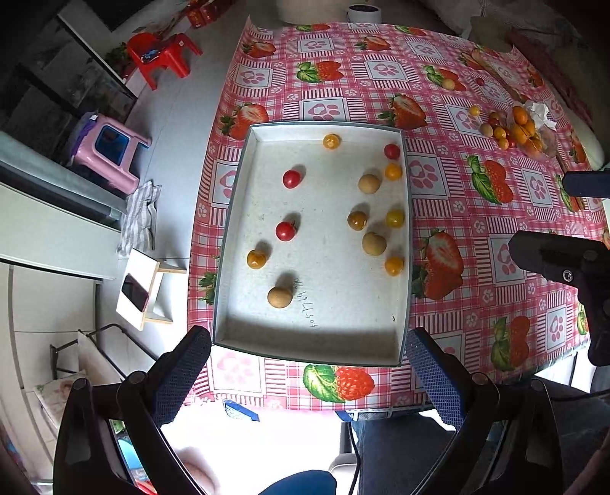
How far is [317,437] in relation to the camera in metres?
0.749

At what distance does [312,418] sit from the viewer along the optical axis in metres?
0.242

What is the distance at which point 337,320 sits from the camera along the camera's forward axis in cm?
26.0

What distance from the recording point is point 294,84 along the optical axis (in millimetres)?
334

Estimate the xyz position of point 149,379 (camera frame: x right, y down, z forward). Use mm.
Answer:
(-55, 42, 61)

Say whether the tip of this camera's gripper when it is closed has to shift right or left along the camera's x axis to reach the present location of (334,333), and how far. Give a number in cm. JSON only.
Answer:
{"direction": "right", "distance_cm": 3.1}

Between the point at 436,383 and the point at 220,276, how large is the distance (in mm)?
236

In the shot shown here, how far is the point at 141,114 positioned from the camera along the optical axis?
1171 millimetres

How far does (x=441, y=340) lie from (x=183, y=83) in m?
1.965

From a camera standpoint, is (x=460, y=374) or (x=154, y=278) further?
(x=154, y=278)

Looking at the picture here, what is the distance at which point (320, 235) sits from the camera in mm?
278

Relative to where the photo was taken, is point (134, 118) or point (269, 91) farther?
point (134, 118)

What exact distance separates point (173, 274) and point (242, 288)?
2.669ft

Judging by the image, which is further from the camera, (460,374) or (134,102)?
(134,102)

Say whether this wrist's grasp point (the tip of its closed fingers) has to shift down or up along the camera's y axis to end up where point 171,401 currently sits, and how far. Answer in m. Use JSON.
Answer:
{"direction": "down", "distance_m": 0.017}

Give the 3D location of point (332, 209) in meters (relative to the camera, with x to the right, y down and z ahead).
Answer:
(0.031, -0.062, 0.282)

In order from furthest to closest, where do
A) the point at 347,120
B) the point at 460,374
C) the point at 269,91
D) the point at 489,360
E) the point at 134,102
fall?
the point at 134,102, the point at 269,91, the point at 347,120, the point at 489,360, the point at 460,374

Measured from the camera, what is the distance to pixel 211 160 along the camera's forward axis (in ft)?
0.923

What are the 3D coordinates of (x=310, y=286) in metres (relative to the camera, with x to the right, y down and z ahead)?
(0.003, 0.031, 0.269)

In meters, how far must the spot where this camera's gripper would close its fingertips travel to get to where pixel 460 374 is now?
0.086

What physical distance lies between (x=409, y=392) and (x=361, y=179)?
0.268 m

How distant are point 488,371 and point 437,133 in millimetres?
358

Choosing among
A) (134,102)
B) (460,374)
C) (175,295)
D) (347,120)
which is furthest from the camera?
(134,102)

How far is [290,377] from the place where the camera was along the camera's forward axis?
25.7 centimetres

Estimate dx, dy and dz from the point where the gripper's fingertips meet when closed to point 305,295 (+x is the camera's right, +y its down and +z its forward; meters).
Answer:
(-0.002, 0.006, 0.138)

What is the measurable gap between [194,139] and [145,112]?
76.4cm

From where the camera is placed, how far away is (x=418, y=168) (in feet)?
0.919
